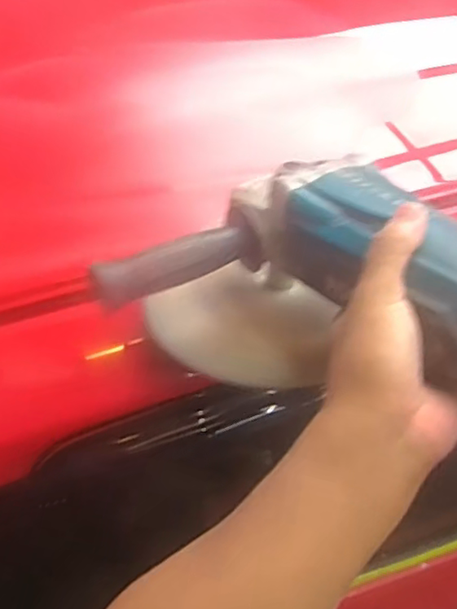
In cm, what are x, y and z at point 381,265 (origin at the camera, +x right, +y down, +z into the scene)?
(8.3, -2.1, 32.3)

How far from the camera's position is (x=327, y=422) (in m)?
0.311

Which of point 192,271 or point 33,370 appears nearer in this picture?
point 192,271

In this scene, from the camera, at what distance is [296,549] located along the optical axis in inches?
11.81

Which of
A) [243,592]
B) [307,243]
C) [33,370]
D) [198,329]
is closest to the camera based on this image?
[243,592]

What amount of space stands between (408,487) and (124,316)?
1.204 ft

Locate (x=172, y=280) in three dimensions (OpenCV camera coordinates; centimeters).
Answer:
(-3.8, -1.6, 39.1)

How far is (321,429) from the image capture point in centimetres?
31.1

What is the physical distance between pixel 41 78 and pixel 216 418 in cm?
54.0

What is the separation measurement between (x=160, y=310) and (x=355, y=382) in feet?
0.688

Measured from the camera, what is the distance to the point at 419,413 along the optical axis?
30.9 centimetres

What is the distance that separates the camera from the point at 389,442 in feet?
0.998

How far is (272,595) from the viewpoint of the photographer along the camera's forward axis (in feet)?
0.971

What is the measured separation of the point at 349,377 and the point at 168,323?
19.0cm

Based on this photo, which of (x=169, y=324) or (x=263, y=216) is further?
(x=169, y=324)

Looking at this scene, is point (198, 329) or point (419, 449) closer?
point (419, 449)

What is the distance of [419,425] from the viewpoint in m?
0.307

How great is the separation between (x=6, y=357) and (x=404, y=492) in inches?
16.20

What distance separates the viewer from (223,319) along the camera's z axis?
47.1 cm

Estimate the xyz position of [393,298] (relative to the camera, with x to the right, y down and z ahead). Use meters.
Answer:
(0.089, -0.003, 0.320)

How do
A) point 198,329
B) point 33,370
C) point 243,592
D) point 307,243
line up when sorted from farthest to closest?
point 33,370 > point 198,329 > point 307,243 > point 243,592

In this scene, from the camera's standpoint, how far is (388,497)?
30.9 centimetres

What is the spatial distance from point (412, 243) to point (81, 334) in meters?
0.372
